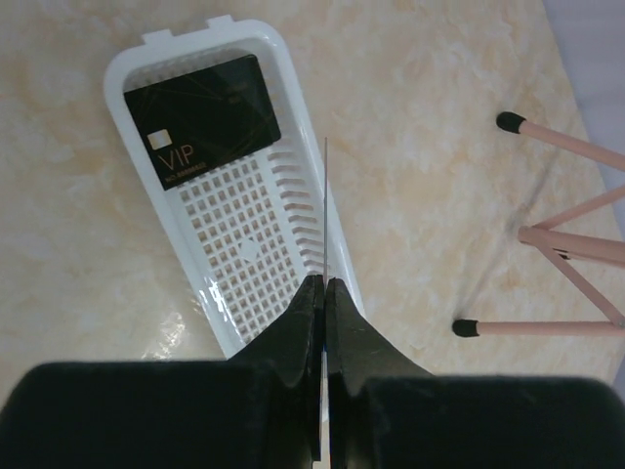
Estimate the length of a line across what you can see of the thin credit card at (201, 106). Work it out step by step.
Actual span ≈ 5.3 cm
Opposite edges: (188, 74), (225, 163)
Span in the image = √((225 − 188)² + (163 − 74)²) = 96 px
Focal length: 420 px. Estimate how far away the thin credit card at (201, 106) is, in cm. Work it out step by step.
Depth = focal length × actual span ÷ span in the image = 420 × 5.3 ÷ 96 = 23.2 cm
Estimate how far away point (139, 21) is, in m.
0.234
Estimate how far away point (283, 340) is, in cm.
8.8
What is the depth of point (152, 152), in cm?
23.0
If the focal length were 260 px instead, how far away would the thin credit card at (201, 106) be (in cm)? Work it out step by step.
Depth = focal length × actual span ÷ span in the image = 260 × 5.3 ÷ 96 = 14.4 cm
